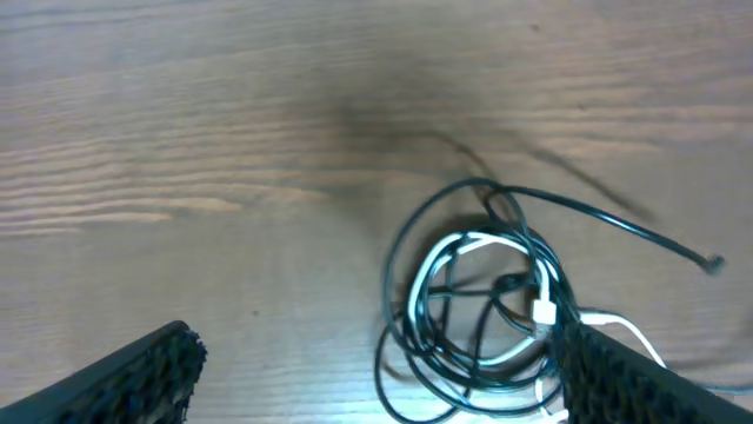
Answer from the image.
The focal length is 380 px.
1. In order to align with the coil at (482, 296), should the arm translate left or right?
Right
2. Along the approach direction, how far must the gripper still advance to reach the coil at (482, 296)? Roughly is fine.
About 0.16 metres
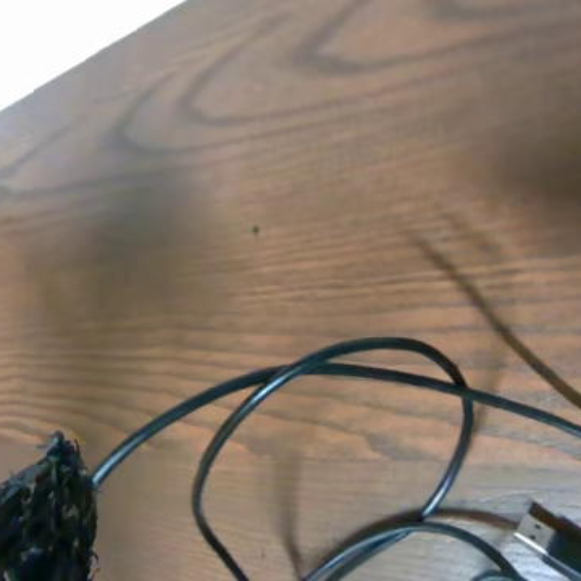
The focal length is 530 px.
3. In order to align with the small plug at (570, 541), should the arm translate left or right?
Right
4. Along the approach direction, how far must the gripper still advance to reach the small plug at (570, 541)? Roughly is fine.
About 0.08 metres
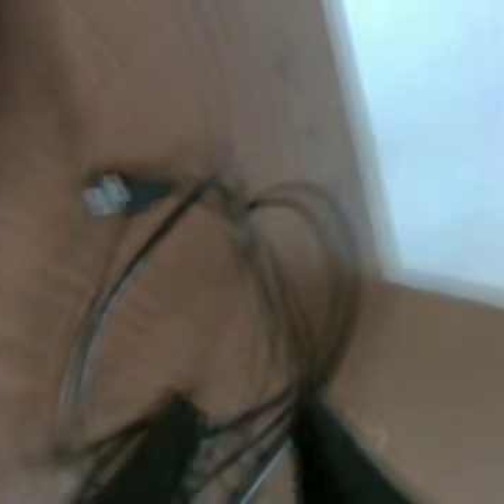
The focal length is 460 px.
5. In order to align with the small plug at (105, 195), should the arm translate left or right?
Left
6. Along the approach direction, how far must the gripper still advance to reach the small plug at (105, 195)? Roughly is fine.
About 0.11 metres
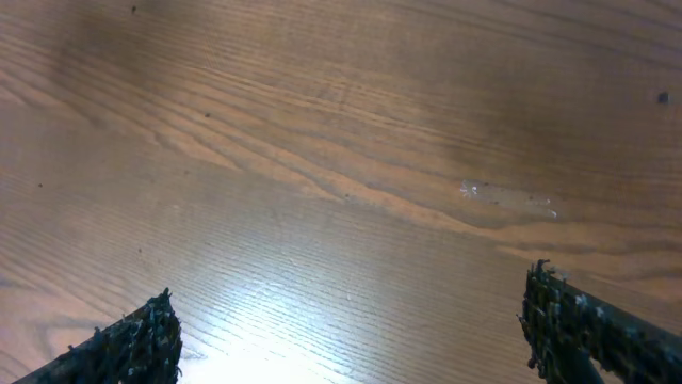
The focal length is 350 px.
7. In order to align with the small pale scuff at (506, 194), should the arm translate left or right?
Right
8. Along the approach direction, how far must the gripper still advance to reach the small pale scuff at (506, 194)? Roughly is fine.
About 0.20 metres
